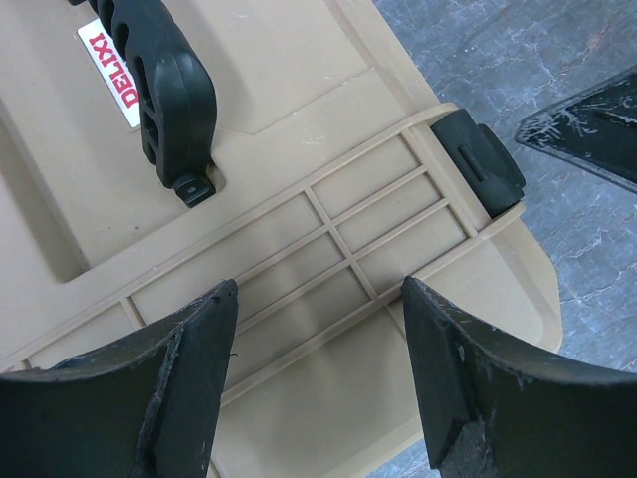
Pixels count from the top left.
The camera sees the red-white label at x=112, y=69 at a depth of 7.3 in.
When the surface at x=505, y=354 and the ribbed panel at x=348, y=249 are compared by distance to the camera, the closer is the surface at x=505, y=354.
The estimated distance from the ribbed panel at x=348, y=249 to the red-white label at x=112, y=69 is 5.7 in.
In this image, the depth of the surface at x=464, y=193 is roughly 6.2 in.
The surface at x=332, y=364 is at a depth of 5.9 in.
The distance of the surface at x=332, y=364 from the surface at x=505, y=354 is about 3.2 in.
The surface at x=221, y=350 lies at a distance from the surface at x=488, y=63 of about 15.9 in.
